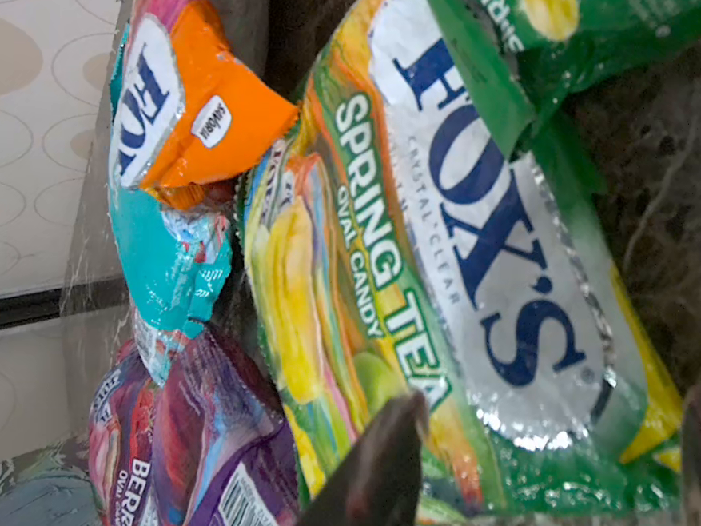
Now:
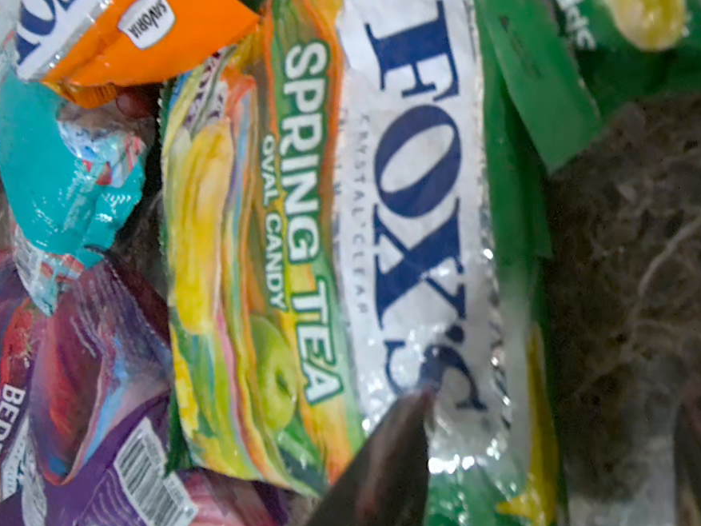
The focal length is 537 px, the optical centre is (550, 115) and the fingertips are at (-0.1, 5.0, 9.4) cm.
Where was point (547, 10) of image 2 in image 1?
[486, 26]
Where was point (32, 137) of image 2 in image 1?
[144, 230]
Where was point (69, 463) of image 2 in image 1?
[183, 512]
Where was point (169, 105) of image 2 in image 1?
[246, 204]
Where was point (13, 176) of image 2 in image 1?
[131, 267]
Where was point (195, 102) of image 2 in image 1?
[266, 198]
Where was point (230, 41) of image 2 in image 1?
[280, 132]
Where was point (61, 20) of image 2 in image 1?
[149, 133]
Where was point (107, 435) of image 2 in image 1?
[211, 482]
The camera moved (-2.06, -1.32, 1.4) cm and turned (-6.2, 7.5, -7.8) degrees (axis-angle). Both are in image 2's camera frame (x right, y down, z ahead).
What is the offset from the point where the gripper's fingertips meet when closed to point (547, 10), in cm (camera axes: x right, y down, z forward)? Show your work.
Same point in image 1: (486, 26)
Lens distortion: small
Without the rotation = (486, 26) rotated by (6.2, -7.5, 7.8) degrees = (428, -51)
Parallax in x = 428 − 547 = -119 px
Pixels from centre = 428 − 550 = -122 px
Depth = (focal length × move right − pixels from centre × move ahead) ÷ parallax = (537 × (-2.06) − (-122) × 1.4) ÷ (-119) = (-1106.22 − (-170.8)) ÷ (-119) = -935.42 ÷ (-119) = 7.9 cm
Right of the camera = (x − centre x) × depth ÷ focal length = (547 − 550) × 7.9 ÷ 537 = 0.0 cm
Down from the camera = (y − centre y) × depth ÷ focal length = (10 − 115) × 7.9 ÷ 537 = -1.5 cm
From the fingertips = (right, down, depth) − fingertips = (0.0, -1.5, 7.9) − (-0.1, 5.0, 9.4) = (0.1, -6.5, -1.5) cm
Between the fingers? no
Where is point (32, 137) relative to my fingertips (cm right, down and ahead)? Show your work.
Same point in image 1: (144, 230)
Lens distortion: small, but non-square pixels can throw off triangulation
Depth by eye ≈ 20.6 cm
Right of the camera = (x − centre x) × depth ÷ focal length = (32 − 550) × 20.6 ÷ 537 = -19.9 cm
Down from the camera = (y − centre y) × depth ÷ focal length = (137 − 115) × 20.6 ÷ 537 = 0.8 cm
From the fingertips = (right, down, depth) − fingertips = (-19.9, 0.8, 20.6) − (-0.1, 5.0, 9.4) = (-19.8, -4.2, 11.2) cm
Between the fingers? no
